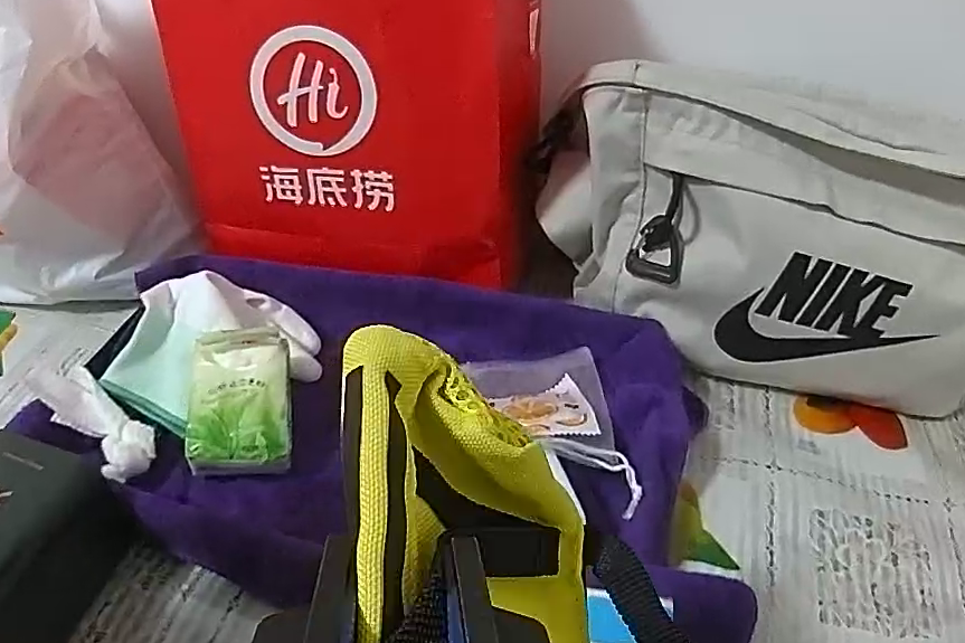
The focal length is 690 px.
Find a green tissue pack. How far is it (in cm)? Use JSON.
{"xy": [240, 421], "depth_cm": 35.0}
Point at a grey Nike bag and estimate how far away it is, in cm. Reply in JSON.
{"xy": [812, 244], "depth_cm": 32.9}
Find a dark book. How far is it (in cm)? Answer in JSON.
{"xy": [5, 567], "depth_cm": 25.2}
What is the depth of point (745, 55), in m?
0.400
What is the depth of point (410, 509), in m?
0.122
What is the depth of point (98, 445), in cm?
36.1
